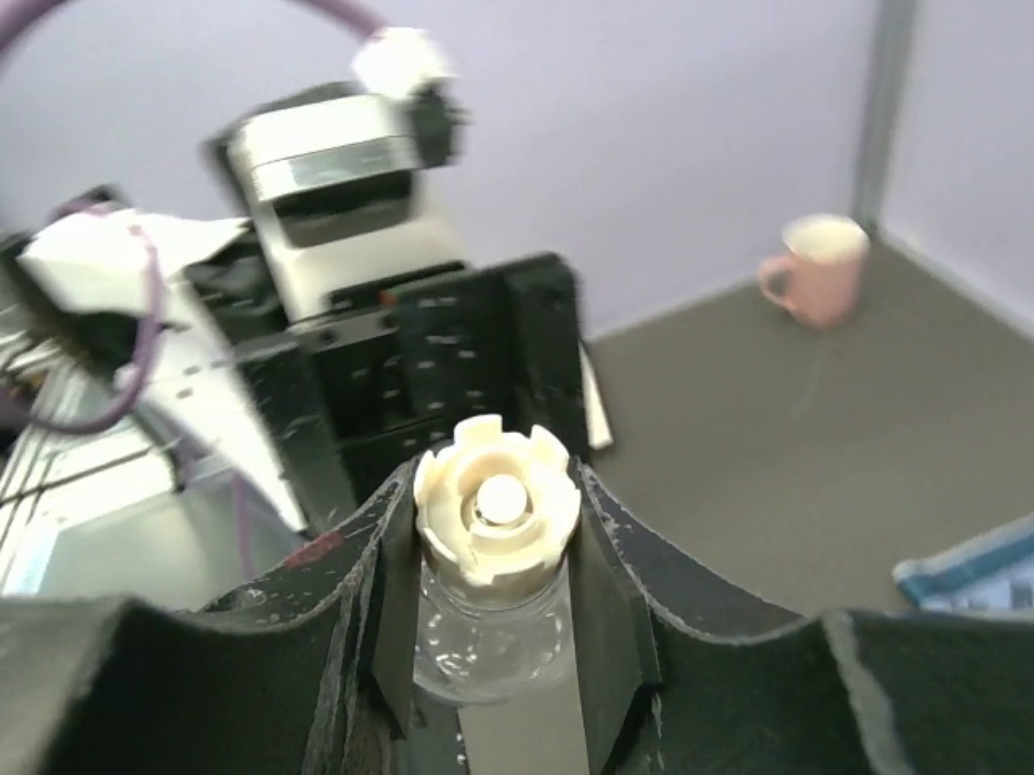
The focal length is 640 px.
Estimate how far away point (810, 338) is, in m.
0.76
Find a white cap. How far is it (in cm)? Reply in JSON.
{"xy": [496, 496], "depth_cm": 12.2}
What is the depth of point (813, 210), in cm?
89.1
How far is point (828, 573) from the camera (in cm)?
55.7
